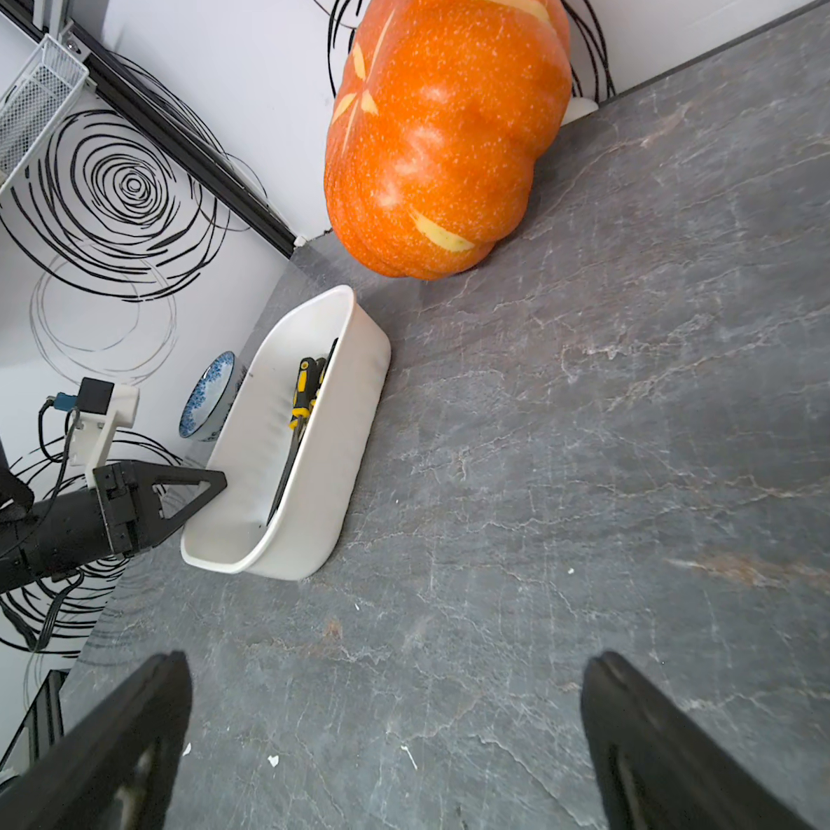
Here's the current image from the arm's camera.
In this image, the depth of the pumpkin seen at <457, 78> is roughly twenty-nine centimetres.
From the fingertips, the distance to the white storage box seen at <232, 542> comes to thirty-eight centimetres.
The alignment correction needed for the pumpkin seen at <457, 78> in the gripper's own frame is four centimetres to the right and thirteen centimetres up.
